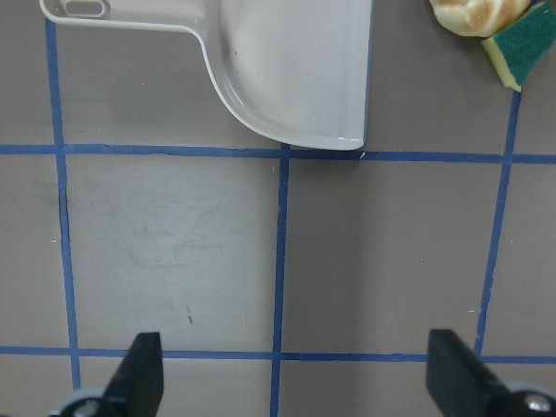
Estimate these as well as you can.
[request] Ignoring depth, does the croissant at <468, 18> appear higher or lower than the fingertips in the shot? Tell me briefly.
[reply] In the shot, the croissant at <468, 18> appears higher than the fingertips.
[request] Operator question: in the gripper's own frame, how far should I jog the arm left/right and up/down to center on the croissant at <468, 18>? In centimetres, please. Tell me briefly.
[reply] It's 17.8 centimetres right and 17.8 centimetres up.
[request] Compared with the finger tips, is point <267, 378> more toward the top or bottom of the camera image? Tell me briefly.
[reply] Point <267, 378> is closer to the bottom edge than the finger tips.
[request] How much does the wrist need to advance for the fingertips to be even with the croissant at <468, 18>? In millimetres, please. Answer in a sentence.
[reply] In the gripper's forward direction, the gap from the tips to the croissant at <468, 18> measures 309 millimetres.
